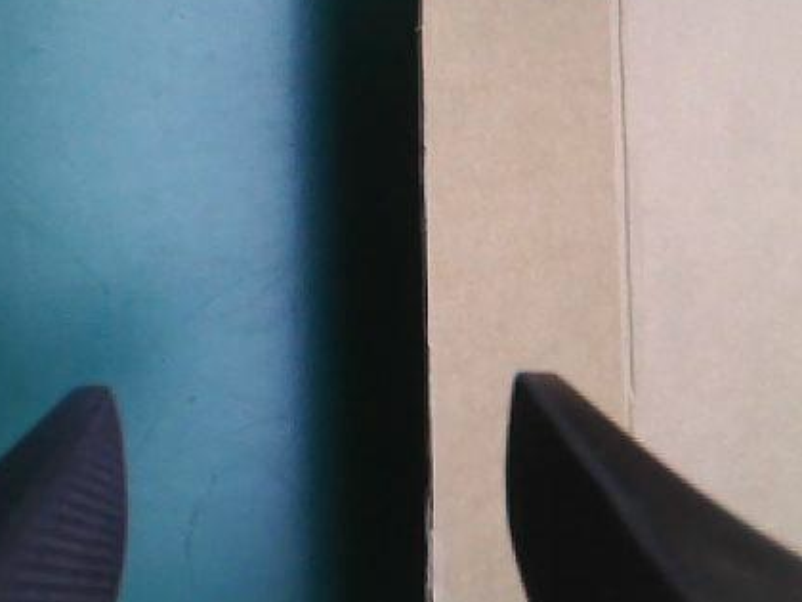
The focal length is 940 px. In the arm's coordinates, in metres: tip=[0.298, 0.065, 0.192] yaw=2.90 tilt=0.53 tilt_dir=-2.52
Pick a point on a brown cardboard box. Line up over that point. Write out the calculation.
Brown cardboard box: at (673, 43)
Spot straight below the gripper: (139, 347)
Offset right in the image ≈ 0.171 m
Offset up in the image ≈ 0.084 m
Image right, in the arm's axes = (cos(yaw), sin(yaw)) = (cos(2.90), sin(2.90)) = (-0.971, 0.239)
Image up, in the arm's axes = (-sin(yaw), cos(yaw)) = (-0.239, -0.971)
Move = offset right * image right + offset up * image up = 0.171 * (-0.971, 0.239) + 0.084 * (-0.239, -0.971) = (-0.186, -0.041) m
Target = tip + move = (0.298, 0.065) + (-0.186, -0.041) = (0.112, 0.024) m
Length of the move = sqrt((-0.186)^2 + (-0.041)^2) = 0.190 m
Already lined up (within 0.02 m)? 0.190 >= 0.02, so no
